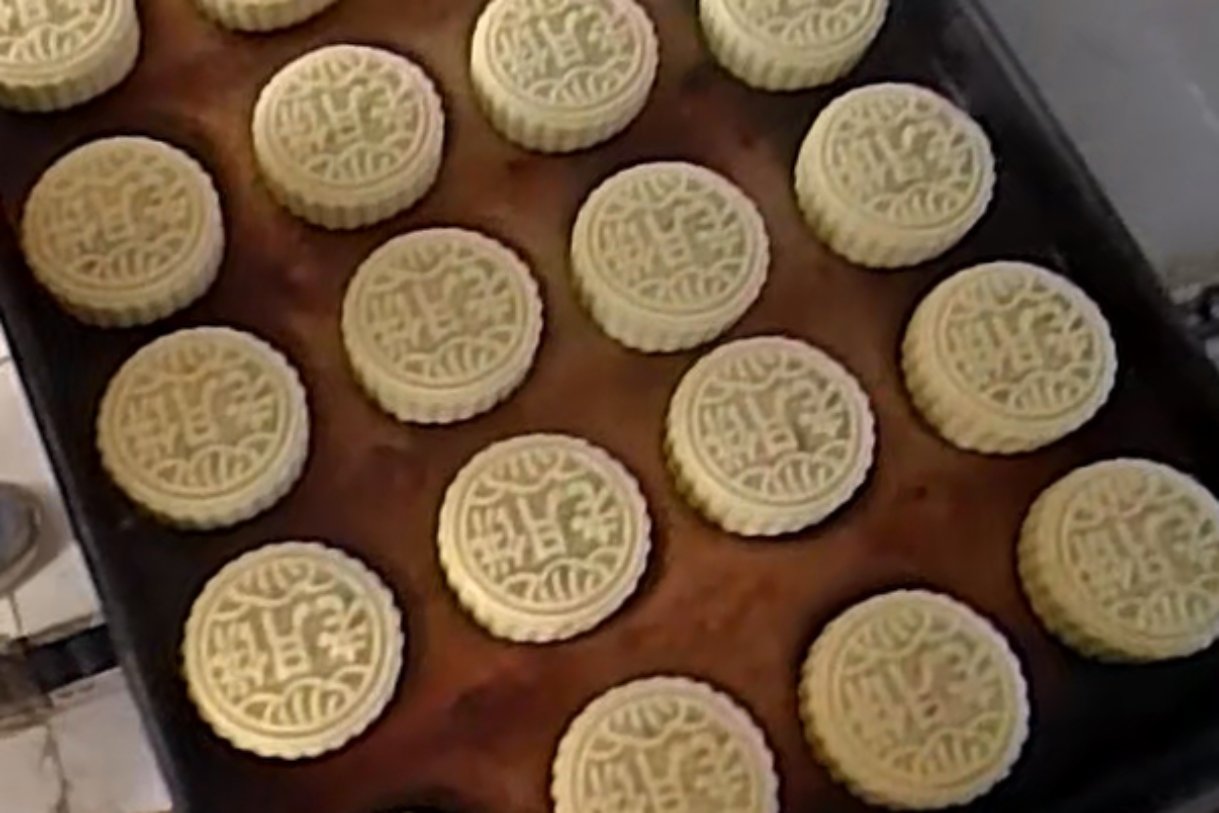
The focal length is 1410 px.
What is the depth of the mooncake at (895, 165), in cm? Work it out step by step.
Opposite edges: (794, 176), (997, 176)
Real size ≈ 7.9 cm
Size in pixels = 997 − 794 = 203 px
Depth = focal length × real size ÷ size in pixels = 1410 × 7.9 ÷ 203 = 54.9 cm
